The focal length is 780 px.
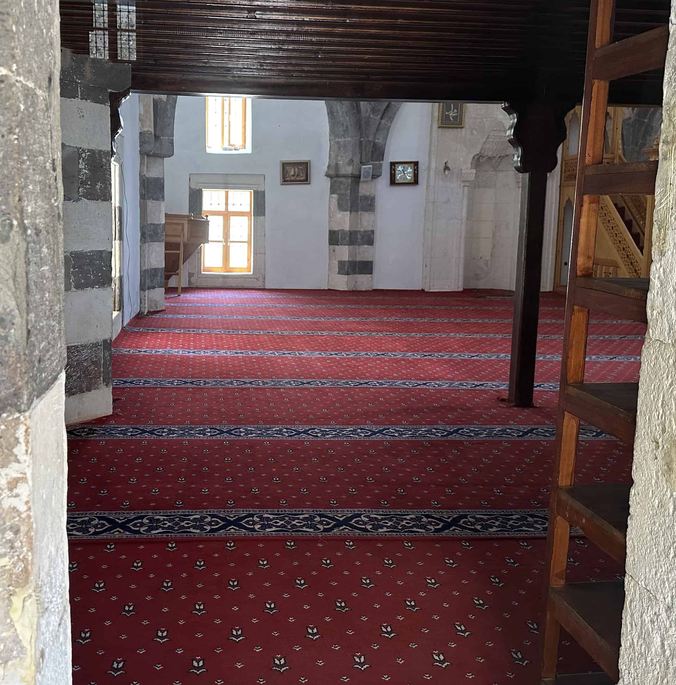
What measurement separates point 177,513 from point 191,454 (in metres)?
0.88

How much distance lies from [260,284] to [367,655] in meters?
12.4

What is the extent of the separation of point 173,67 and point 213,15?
48.2 inches

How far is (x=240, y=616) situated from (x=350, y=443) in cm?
210

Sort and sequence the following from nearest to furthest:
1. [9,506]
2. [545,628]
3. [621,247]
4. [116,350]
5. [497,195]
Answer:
[9,506] → [545,628] → [116,350] → [621,247] → [497,195]

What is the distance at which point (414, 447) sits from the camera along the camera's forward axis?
4449 millimetres

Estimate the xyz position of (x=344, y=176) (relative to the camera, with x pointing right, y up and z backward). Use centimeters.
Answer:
(12, 296, -1379)

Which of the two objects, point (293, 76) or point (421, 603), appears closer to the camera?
point (421, 603)

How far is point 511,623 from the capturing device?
8.12 ft

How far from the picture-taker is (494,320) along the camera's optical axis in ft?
33.9

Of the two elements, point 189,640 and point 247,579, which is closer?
point 189,640

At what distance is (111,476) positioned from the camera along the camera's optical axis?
3820 millimetres

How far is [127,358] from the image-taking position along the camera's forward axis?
22.9 ft

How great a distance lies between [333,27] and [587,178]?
275 centimetres

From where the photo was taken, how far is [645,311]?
1655mm

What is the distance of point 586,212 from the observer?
1942 mm

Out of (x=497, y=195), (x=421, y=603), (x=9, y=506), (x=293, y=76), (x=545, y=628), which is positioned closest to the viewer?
(x=9, y=506)

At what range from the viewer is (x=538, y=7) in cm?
384

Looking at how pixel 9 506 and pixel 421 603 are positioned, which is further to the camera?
pixel 421 603

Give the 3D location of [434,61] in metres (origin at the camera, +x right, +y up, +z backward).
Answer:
(0.61, 1.78, -4.91)

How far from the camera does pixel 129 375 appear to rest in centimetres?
627

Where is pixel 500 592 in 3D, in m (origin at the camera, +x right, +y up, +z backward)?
(0.56, -0.87, -2.69)

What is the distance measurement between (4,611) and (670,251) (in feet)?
4.19
